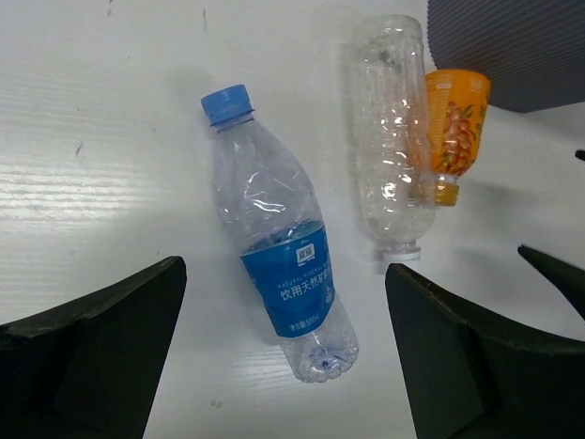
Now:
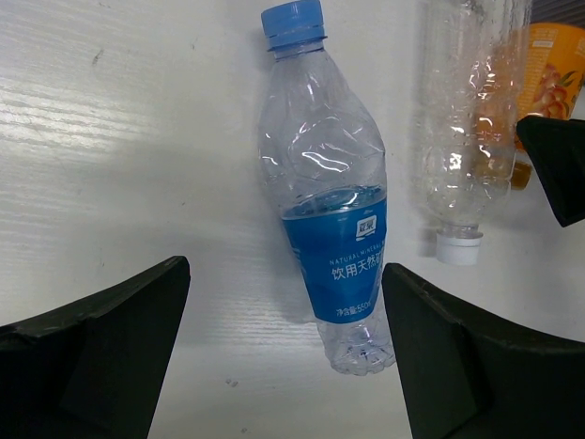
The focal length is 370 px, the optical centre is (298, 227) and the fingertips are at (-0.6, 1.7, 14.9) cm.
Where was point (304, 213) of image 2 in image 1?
[255, 248]
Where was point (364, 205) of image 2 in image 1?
[301, 236]
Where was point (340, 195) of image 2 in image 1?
[280, 231]
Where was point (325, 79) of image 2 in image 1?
[259, 141]
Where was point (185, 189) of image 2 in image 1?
[158, 241]
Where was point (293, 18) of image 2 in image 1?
[225, 100]
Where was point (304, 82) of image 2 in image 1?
[242, 145]
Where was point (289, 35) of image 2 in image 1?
[224, 113]
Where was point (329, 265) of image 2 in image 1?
[277, 289]
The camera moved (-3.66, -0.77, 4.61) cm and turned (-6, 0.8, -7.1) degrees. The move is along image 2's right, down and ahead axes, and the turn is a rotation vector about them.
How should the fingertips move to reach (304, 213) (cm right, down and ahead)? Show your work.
Match in image 1: (255, 248)
Lens distortion: small
Without the rotation = (255, 248) rotated by (6, -0.8, 7.1) degrees = (250, 204)
Parallax in x = 250 - 304 = -54 px
Pixels from centre = 250 - 298 = -48 px
Depth = (focal length · move right - pixels from centre · move ahead) / parallax = (370 · (-3.66) - (-48) · 4.61) / (-54) = (-1354.2 - (-221.28)) / (-54) = -1132.92 / (-54) = 21.0 cm
Right of the camera = (x - centre x) · depth / focal length = (304 - 298) · 21.0 / 370 = 0.3 cm
Down from the camera = (y - centre y) · depth / focal length = (213 - 227) · 21.0 / 370 = -0.8 cm
From the fingertips = (right, down, depth) - fingertips = (0.3, -0.8, 21.0) - (-0.6, 1.7, 14.9) = (0.9, -2.5, 6.1) cm
Between the fingers? no
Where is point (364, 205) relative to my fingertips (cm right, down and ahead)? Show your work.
Match in image 1: (301, 236)
Lens distortion: small
Without the rotation = (301, 236) rotated by (6, -0.8, 7.1) degrees = (297, 197)
Parallax in x = 297 - 364 = -67 px
Pixels from centre = 297 - 298 = -1 px
Depth = (focal length · move right - pixels from centre · move ahead) / parallax = (370 · (-3.66) - (-1) · 4.61) / (-67) = (-1354.2 - (-4.61)) / (-67) = -1349.59 / (-67) = 20.1 cm
Right of the camera = (x - centre x) · depth / focal length = (364 - 298) · 20.1 / 370 = 3.6 cm
Down from the camera = (y - centre y) · depth / focal length = (205 - 227) · 20.1 / 370 = -1.2 cm
From the fingertips = (right, down, depth) - fingertips = (3.6, -1.2, 20.1) - (-0.6, 1.7, 14.9) = (4.2, -2.9, 5.2) cm
Between the fingers? no
